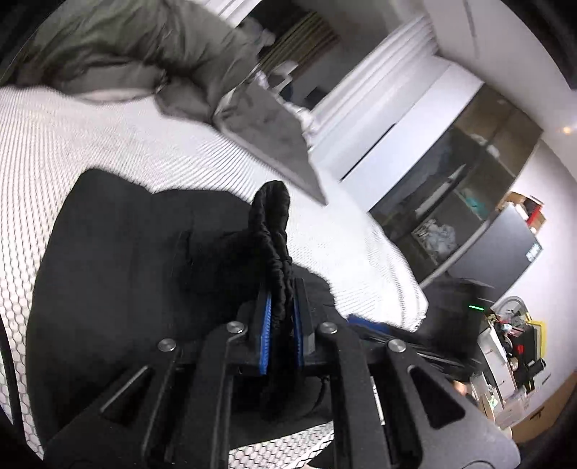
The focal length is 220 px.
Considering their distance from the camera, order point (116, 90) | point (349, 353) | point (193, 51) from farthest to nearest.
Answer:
point (193, 51) > point (116, 90) > point (349, 353)

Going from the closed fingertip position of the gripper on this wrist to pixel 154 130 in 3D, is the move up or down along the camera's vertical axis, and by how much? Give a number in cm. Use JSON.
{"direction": "up", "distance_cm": 30.1}

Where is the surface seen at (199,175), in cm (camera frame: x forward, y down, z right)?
(46.8, -12.9, -18.6)

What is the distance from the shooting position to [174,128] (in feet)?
1.769

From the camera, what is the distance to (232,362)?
64 millimetres

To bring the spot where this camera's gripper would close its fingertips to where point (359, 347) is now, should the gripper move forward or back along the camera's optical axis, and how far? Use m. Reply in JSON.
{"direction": "back", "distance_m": 0.064}

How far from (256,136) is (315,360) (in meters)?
0.852

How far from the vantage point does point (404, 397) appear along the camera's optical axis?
1.72 inches

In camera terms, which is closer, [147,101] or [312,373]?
[312,373]

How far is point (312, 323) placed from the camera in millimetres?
85

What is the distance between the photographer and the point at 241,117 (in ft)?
2.575

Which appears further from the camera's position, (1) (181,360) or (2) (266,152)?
(2) (266,152)

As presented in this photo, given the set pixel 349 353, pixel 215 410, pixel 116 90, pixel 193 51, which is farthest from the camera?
pixel 193 51

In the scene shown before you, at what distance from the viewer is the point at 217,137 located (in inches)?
27.14

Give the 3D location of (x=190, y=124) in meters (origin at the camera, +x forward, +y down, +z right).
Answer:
(0.618, -0.349, -0.295)

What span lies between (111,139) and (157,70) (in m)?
0.408

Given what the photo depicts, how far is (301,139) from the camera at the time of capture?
1.134 metres

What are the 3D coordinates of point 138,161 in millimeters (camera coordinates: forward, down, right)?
(355, -139, -282)

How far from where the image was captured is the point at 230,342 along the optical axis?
0.072m

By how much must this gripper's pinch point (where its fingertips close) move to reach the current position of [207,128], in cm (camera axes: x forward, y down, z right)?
(55.6, -39.7, -26.0)

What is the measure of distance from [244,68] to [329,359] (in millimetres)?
899

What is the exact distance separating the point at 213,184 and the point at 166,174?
116mm

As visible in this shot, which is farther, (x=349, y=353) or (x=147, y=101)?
(x=147, y=101)

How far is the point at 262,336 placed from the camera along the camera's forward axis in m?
0.077

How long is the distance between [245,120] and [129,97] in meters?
0.464

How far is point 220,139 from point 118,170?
1.490 ft

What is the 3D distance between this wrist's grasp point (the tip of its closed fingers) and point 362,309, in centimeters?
51.7
